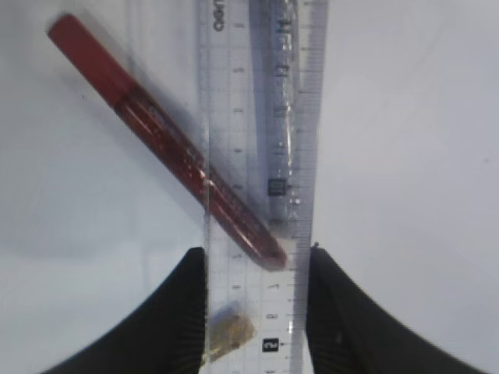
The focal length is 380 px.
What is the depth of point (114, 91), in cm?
14.2
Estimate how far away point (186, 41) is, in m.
0.150
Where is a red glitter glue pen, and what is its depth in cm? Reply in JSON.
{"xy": [118, 89], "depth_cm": 14.2}
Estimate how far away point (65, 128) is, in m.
0.152
